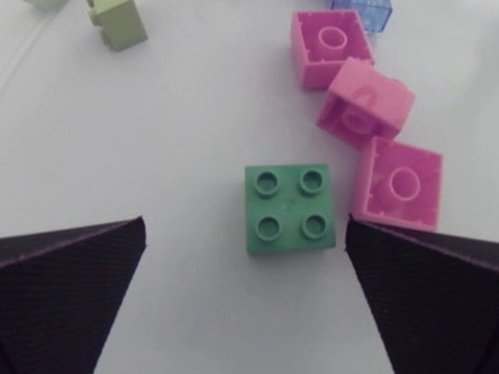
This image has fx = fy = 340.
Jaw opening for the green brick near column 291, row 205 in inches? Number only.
1.2
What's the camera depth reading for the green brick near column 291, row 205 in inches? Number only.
4.6
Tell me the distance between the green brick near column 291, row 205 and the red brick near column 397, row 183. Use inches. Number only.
1.7
